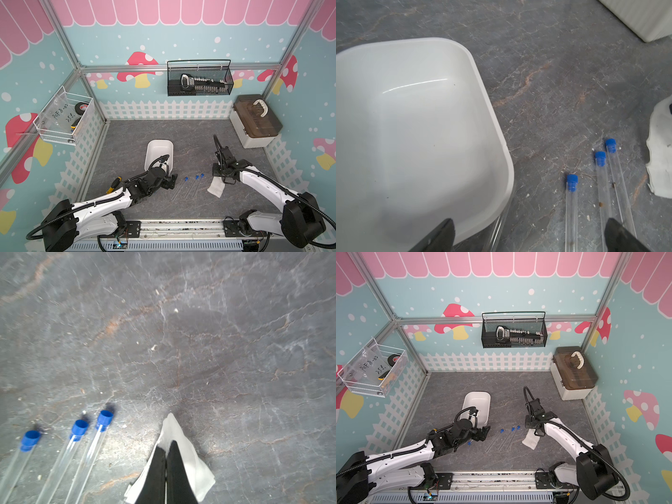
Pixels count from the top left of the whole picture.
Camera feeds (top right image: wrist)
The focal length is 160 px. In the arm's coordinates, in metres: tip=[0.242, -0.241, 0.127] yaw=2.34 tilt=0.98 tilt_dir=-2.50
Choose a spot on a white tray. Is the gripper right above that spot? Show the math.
White tray: at (396, 44)
Where the gripper would land: (510, 229)
Offset right in the image ≈ -0.163 m
Offset up in the image ≈ 0.197 m
Image right, in the arm's axes = (cos(yaw), sin(yaw)) = (cos(2.34), sin(2.34)) = (-0.696, 0.718)
Image up, in the arm's axes = (-sin(yaw), cos(yaw)) = (-0.718, -0.696)
Move = offset right · image right + offset up · image up = -0.163 · (-0.696, 0.718) + 0.197 · (-0.718, -0.696) = (-0.028, -0.254) m
Goal = tip + move = (0.242, -0.241) + (-0.028, -0.254) = (0.214, -0.495) m
Distance to move = √((-0.028)² + (-0.254)²) = 0.256 m
Lined up (within 0.02 m)? 0.256 ≥ 0.02, so no
